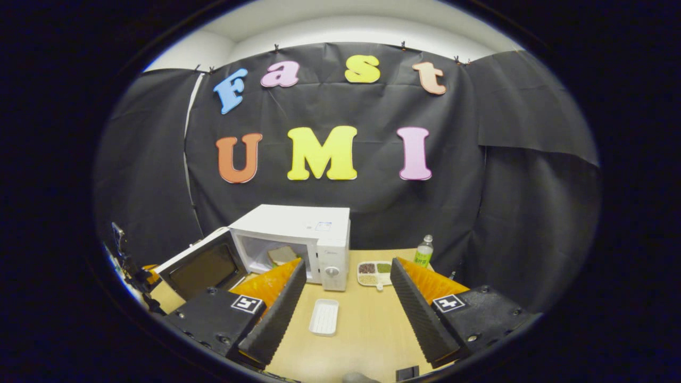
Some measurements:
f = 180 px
Input: How far into the scene is the point at (439, 235), counting from the camera? Roughly is fine. Write numbers in words.
Output: Eight hundred seventy-eight millimetres.
Input: The point at (406, 123): more than 400 millimetres from the lens or not?
Output: Yes.
Input: Is the camera closer to the point at (368, 173) than to the point at (262, 207)?
Output: No.
Input: Checking: how far is the point at (421, 143) from my camera right now? Roughly is fine. Write numbers in words.
Output: Seven hundred seventy-five millimetres.
Input: What's the range from the camera to the point at (273, 184)? Roughly is fine. Write numbers in words.
Output: Eight hundred sixty-two millimetres.
Input: Estimate how far from the lens the point at (341, 98) is. Roughly is fine. Write numbers in words.
Output: Seven hundred seventy millimetres.
Input: How far is the point at (421, 143) away from the point at (341, 98)? Roughly is fine. Write numbers in words.
Output: Five hundred millimetres.
